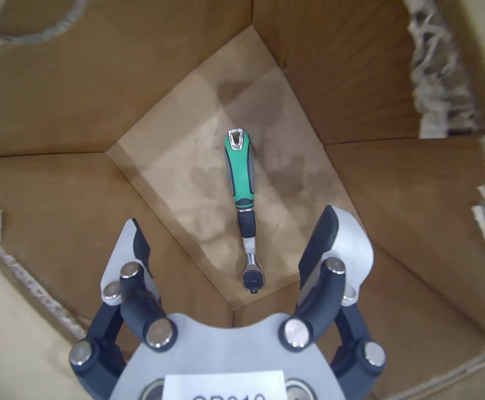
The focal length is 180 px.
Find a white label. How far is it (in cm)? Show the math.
Position in the image: (266, 385)
Edge pixels: (163, 385), (284, 385)
Apparent size = 284 - 163 = 121 px
Physical size ≈ 3.2 cm
Depth = focal length × physical size / apparent size = 180 × 3.2 / 121 = 4.8 cm
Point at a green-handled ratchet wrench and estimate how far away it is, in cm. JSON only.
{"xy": [240, 163], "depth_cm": 19.5}
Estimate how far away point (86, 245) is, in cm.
15.2
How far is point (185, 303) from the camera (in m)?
0.21
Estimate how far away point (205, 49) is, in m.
0.17
